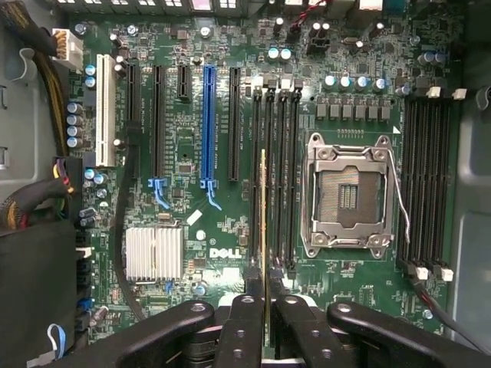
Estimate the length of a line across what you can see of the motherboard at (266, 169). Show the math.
Actual size ≈ 30.4 cm
Endpoints: (85, 174), (454, 165)
Apparent size = √((454 - 85)² + (174 - 165)²) = 369 px
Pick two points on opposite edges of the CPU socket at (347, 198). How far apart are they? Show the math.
Actual size ≈ 8.3 cm
Endpoints: (346, 248), (349, 146)
Apparent size = √((349 - 346)² + (248 - 146)²) = 102 px
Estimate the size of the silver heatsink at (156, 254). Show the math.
Actual size ≈ 4.5 cm
Endpoints: (126, 254), (182, 254)
Apparent size = 182 - 126 = 56 px
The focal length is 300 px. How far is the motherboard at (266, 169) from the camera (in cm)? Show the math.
Distance from the camera = focal length × actual size / apparent size = 300 × 30.4 / 369 = 24.7 cm
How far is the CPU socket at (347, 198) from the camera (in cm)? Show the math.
Distance from the camera = focal length × actual size / apparent size = 300 × 8.3 / 102 = 24.4 cm
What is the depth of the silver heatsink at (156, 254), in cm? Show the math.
Distance from the camera = focal length × actual size / apparent size = 300 × 4.5 / 56 = 24.1 cm
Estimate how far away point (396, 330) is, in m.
0.09
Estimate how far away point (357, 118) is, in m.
0.24
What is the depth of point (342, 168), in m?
0.24
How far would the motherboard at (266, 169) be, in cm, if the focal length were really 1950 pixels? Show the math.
Distance from the camera = focal length × actual size / apparent size = 1950 × 30.4 / 369 = 160.7 cm
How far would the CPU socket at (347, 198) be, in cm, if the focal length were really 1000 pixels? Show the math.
Distance from the camera = focal length × actual size / apparent size = 1000 × 8.3 / 102 = 81.4 cm
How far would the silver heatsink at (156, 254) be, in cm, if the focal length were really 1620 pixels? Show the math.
Distance from the camera = focal length × actual size / apparent size = 1620 × 4.5 / 56 = 130.2 cm
